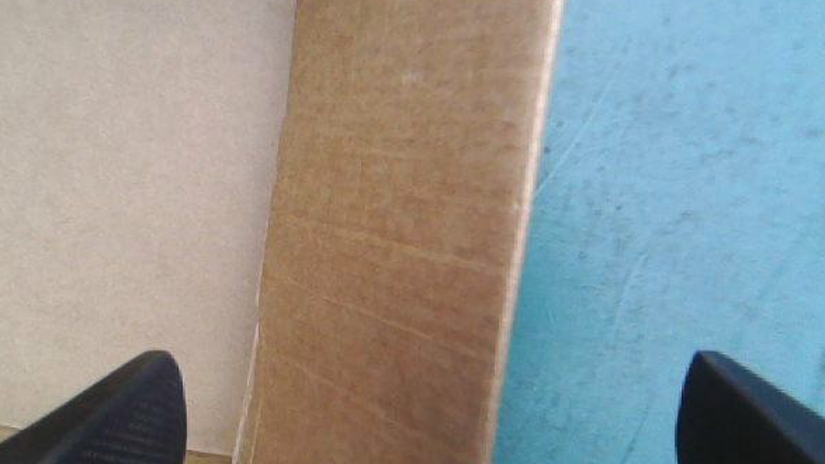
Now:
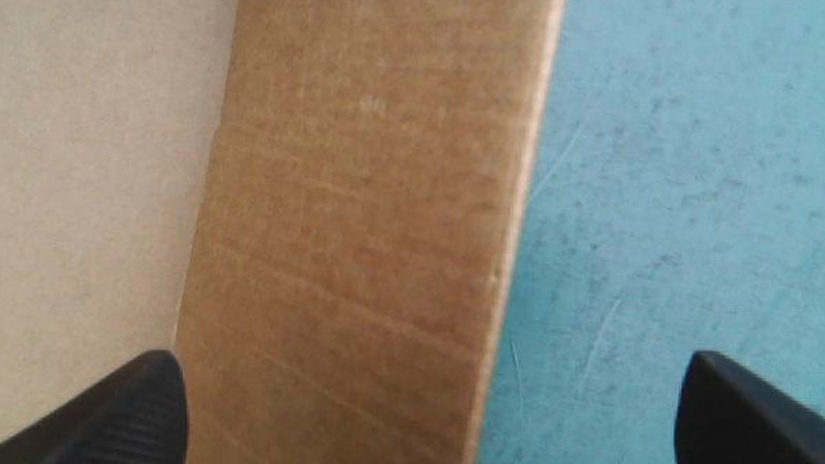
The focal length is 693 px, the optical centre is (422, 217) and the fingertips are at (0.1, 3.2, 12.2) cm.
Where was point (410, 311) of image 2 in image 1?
[450, 243]
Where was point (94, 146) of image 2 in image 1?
[166, 143]
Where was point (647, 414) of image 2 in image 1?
[674, 359]
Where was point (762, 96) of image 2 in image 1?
[773, 56]
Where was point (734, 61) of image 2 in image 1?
[745, 25]
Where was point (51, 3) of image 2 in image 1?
[119, 19]
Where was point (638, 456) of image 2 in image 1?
[667, 398]
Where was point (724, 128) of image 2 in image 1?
[737, 89]
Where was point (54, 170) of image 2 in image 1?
[131, 167]
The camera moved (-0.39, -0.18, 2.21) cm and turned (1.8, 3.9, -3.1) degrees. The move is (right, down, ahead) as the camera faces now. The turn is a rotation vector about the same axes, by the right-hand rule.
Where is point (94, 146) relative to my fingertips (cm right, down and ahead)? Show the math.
Match in image 1: (166, 143)
Lens distortion: small, but there's too little parallax to triangulate reliably
Depth by eye ≈ 21.6 cm
Right of the camera = (x − centre x) × depth / focal length = (94 − 422) × 21.6 / 693 = -10.2 cm
Down from the camera = (y − centre y) × depth / focal length = (146 − 217) × 21.6 / 693 = -2.2 cm
From the fingertips = (right, down, depth) − fingertips = (-10.2, -2.2, 21.6) − (0.1, 3.2, 12.2) = (-10.3, -5.4, 9.4) cm
If I closed now, would that point be between the fingertips? no
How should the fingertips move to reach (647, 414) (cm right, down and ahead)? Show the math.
Match in image 1: (674, 359)
Lens distortion: small
With the camera's turn undone = (674, 359) rotated by (-1.8, -3.9, 3.1) degrees = (615, 391)
Parallax in x = 615 − 647 = -32 px
Pixels from centre = 615 − 422 = 193 px
Depth = (focal length × move right − pixels from centre × move ahead) / parallax = (693 × (-0.39) − 193 × 2.21) / (-32) = (-270.27 − 426.53) / (-32) = -696.8 / (-32) = 21.8 cm
Right of the camera = (x − centre x) × depth / focal length = (647 − 422) × 21.8 / 693 = 7.1 cm
Down from the camera = (y − centre y) × depth / focal length = (414 − 217) × 21.8 / 693 = 6.2 cm
From the fingertips = (right, down, depth) − fingertips = (7.1, 6.2, 21.8) − (0.1, 3.2, 12.2) = (7.0, 3.0, 9.6) cm
If I closed now, would that point be between the fingertips? no
